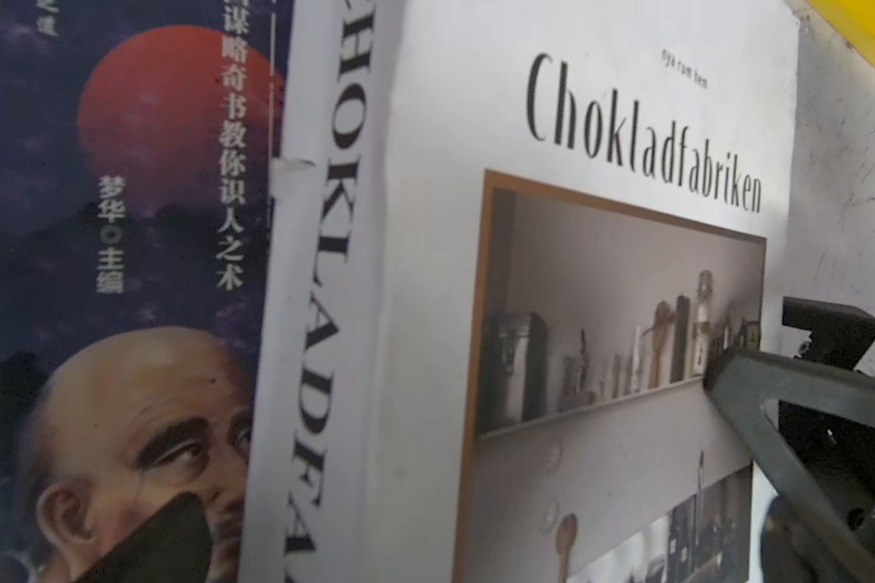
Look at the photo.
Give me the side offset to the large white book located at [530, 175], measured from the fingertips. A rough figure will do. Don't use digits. Right by seven millimetres.
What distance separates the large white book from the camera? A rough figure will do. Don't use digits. One hundred eight millimetres.
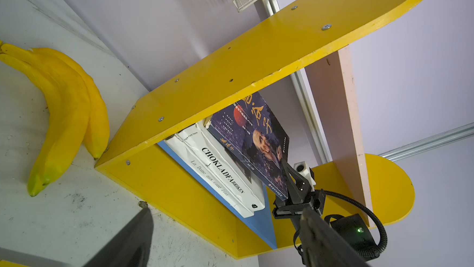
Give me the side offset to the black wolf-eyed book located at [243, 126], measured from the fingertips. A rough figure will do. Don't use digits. Right by twenty-five millimetres.
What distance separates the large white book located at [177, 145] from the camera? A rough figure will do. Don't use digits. Two hundred seventy-six millimetres.
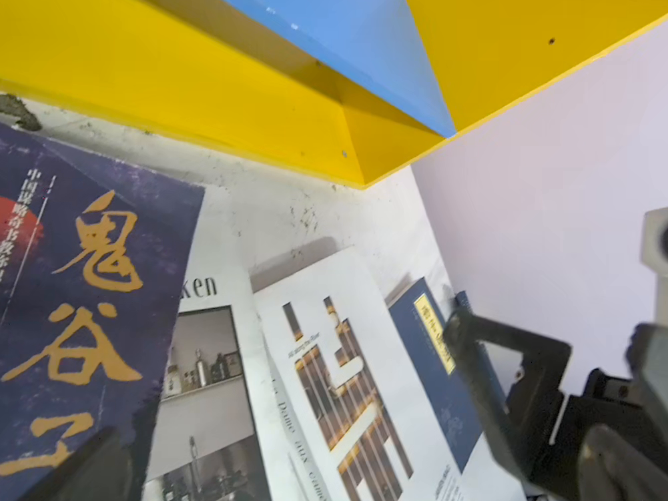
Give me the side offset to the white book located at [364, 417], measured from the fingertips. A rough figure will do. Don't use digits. Right by four millimetres.
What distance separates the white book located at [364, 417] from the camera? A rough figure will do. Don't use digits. Four hundred fifteen millimetres.
